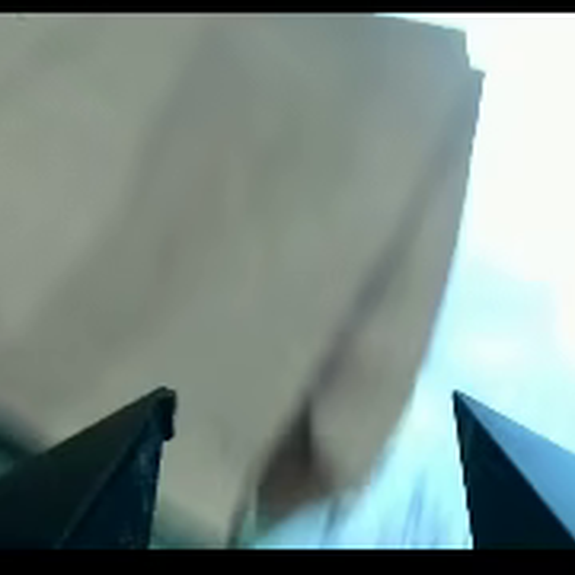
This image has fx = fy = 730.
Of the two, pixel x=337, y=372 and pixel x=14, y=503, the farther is pixel x=337, y=372.
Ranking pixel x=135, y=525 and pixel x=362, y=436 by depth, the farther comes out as pixel x=362, y=436.
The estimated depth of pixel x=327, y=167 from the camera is 0.334 m.
